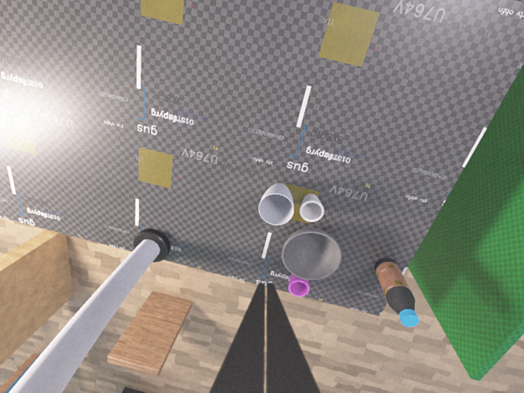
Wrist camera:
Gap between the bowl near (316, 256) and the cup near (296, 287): 0.016 m
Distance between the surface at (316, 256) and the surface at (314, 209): 0.122 m
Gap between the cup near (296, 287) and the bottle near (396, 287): 0.153 m
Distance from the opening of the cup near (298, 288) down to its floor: 0.047 m
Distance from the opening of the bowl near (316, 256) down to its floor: 0.060 m
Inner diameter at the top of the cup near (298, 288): 0.040 m
